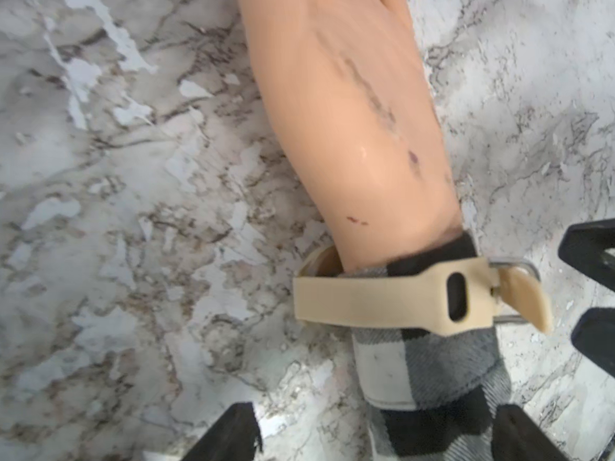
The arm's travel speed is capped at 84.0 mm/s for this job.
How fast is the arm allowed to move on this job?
At most 84.0 mm/s

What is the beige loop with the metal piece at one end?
It looks like a strap with a buckle, such as a watch strap or small belt.

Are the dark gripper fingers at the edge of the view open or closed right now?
The gripper looks open, with its dark fingers spread apart.

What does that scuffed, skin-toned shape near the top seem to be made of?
It seems to be made of smooth plastic or rubber.

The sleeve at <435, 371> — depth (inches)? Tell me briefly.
The sleeve at <435, 371> appears at a camera distance of 4.1in.

